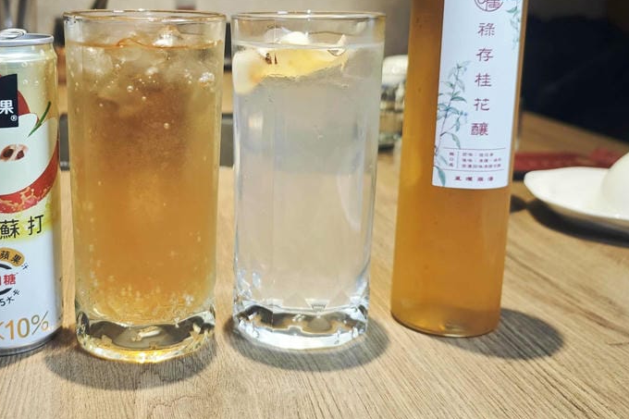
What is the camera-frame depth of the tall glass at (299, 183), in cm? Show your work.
Opposite edges: (307, 11), (307, 350)
Physical span parallel to the image plane ≈ 16.9 cm
Span in the image = 350 - 11 = 339 px
Focal length ≈ 740 px
Depth = focal length * physical span / span in the image = 740 * 16.9 / 339 = 36.9 cm
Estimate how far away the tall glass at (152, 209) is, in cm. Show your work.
Opposite edges: (143, 9), (143, 364)
Physical span parallel to the image plane ≈ 16.9 cm
Span in the image = 364 - 9 = 355 px
Depth = focal length * physical span / span in the image = 740 * 16.9 / 355 = 35.2 cm
